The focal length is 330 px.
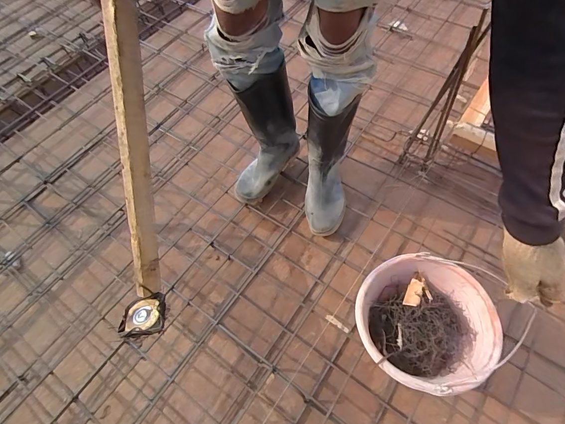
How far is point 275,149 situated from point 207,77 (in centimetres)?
60.0

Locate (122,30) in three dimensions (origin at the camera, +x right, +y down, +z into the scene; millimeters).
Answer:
(-198, -224, 403)

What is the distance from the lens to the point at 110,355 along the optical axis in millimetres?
863

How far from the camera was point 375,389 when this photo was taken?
778 mm

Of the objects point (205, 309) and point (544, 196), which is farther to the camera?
point (205, 309)

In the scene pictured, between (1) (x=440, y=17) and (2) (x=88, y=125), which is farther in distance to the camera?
(1) (x=440, y=17)

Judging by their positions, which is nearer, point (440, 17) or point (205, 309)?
point (205, 309)

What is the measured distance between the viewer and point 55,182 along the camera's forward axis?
46.38 inches

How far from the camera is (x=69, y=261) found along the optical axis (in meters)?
1.001

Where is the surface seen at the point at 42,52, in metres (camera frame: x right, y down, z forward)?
(-1.140, -0.756, 1.545)

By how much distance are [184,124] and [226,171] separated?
28.6 centimetres

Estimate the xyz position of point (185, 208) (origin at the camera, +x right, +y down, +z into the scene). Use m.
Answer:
(-0.320, -0.012, 1.069)

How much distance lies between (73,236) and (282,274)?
0.704 m

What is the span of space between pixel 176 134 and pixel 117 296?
59.9 centimetres

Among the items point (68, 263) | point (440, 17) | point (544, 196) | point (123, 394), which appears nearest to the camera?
point (544, 196)

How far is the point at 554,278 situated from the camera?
0.426 metres

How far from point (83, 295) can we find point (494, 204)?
1.263 metres

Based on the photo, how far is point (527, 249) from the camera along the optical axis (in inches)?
16.03

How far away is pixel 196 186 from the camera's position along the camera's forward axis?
108.9cm

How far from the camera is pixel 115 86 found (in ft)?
1.368

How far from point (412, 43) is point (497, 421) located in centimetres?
131.6

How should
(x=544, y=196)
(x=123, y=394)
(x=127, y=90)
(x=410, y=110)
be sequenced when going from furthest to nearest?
(x=410, y=110) > (x=123, y=394) > (x=127, y=90) > (x=544, y=196)

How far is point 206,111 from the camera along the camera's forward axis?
1.264m
